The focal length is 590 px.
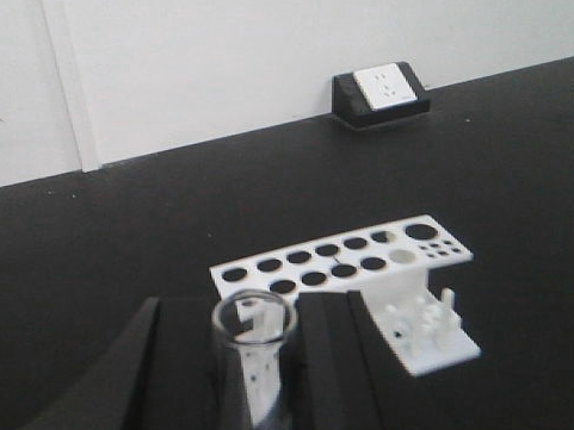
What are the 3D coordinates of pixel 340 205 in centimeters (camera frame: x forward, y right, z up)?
(78.0, 7.1, 1.3)

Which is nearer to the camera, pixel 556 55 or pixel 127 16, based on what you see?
pixel 127 16

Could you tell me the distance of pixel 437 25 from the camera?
106.3 centimetres

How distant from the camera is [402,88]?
39.96 inches

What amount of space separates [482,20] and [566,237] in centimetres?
55.9

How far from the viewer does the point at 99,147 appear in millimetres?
901

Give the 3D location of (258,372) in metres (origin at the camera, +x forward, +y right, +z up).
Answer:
(0.104, -0.005, -0.027)

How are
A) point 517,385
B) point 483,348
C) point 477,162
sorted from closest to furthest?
point 517,385 → point 483,348 → point 477,162

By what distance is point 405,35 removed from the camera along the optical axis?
104.2 cm

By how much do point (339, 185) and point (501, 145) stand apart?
0.885 feet

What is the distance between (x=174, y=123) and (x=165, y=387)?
0.87 meters

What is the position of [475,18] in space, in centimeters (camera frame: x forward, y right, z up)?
(109.2, 34.4, 36.1)

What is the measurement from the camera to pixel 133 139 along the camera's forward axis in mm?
919

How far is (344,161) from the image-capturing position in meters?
0.89

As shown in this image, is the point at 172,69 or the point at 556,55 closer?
the point at 172,69

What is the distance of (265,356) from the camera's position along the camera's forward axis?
0.10 m

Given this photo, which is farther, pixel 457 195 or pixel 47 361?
pixel 457 195

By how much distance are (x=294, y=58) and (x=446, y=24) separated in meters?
0.30

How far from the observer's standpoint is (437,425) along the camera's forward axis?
85 millimetres

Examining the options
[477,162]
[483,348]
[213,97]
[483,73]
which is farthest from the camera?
[483,73]

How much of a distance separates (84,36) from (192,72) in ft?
0.56

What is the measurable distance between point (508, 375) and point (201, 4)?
25.47 inches

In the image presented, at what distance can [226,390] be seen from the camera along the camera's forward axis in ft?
0.34
